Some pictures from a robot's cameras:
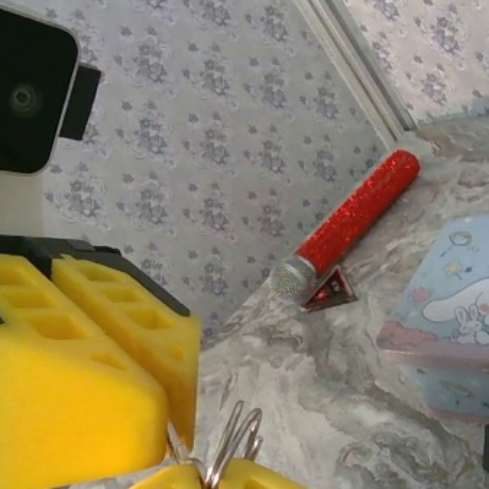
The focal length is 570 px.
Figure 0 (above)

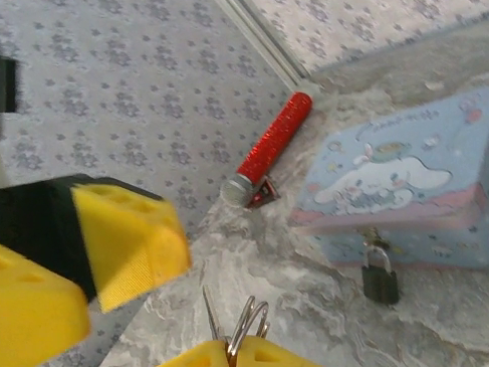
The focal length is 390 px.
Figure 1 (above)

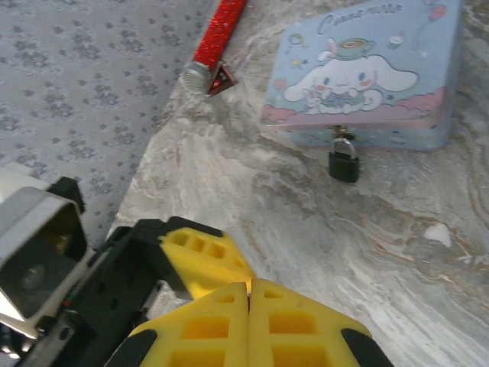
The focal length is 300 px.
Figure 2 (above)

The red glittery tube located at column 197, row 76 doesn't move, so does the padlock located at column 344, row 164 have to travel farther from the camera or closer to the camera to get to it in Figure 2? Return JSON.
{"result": "farther"}
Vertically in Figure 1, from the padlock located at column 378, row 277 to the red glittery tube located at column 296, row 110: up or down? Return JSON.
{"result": "up"}
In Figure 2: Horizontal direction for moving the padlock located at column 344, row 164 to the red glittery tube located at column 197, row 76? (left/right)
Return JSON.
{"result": "left"}
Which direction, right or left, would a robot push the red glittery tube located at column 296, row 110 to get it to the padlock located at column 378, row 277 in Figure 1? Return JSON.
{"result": "right"}
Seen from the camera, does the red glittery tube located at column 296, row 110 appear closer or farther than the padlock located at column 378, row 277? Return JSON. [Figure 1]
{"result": "farther"}
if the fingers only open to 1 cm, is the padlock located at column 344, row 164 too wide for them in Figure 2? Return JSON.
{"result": true}
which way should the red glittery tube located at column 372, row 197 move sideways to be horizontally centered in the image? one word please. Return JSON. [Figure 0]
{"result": "left"}
